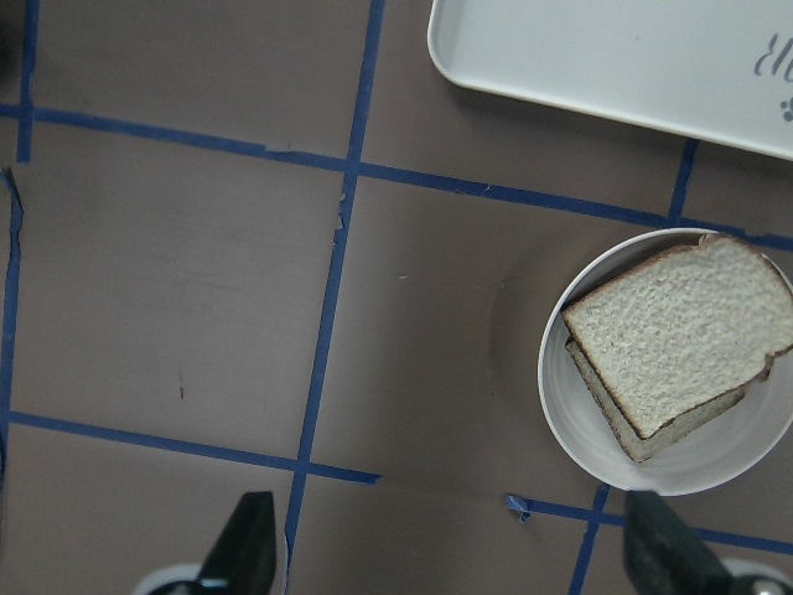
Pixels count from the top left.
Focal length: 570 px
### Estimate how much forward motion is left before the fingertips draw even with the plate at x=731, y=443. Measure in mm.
276 millimeters.

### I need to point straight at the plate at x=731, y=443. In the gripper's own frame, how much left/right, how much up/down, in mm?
Right by 245 millimeters, then down by 84 millimeters.

